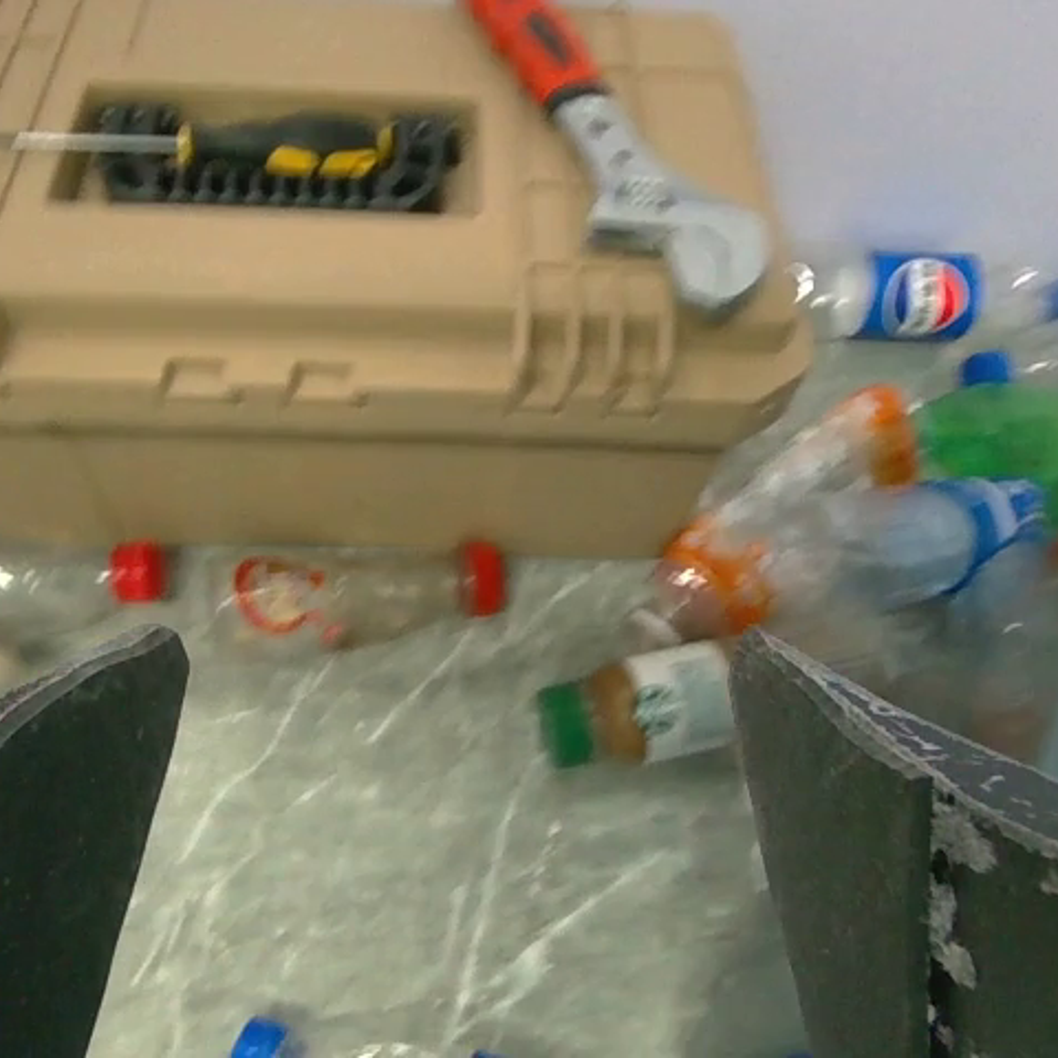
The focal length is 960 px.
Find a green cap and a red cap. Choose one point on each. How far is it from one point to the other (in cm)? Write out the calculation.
Green cap: pixel (563, 704), depth ≈ 46.5 cm
Red cap: pixel (479, 556), depth ≈ 51.1 cm
Gap in the image plane ≈ 8.2 cm
Depth gap = 51.1 - 46.5 = 4.6 cm
Total distance = sqrt(gap in the image plane^2 + depth gap^2) = sqrt(8.2^2 + 4.6^2) = 9.4 cm
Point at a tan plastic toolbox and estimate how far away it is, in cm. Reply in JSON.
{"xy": [95, 369], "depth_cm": 36.7}
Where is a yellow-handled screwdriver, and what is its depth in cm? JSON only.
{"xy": [305, 144], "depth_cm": 40.0}
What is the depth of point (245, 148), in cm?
39.7
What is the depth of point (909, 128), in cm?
57.6
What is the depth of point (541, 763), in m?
0.490
